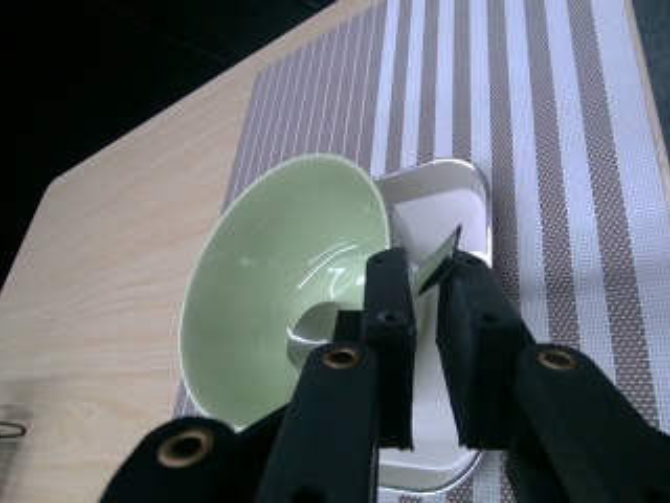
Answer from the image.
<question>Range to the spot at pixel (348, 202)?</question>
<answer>8.5in</answer>
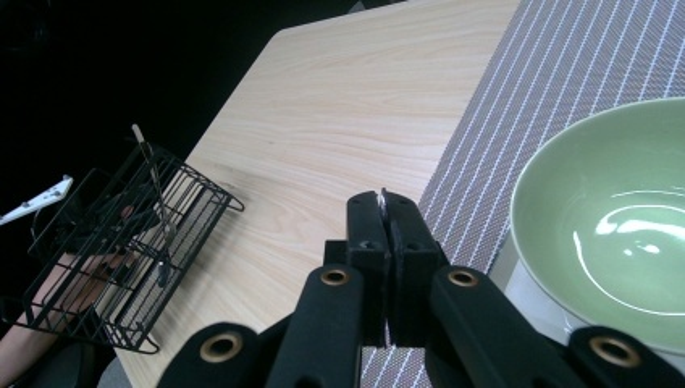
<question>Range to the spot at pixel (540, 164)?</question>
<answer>7.6in</answer>
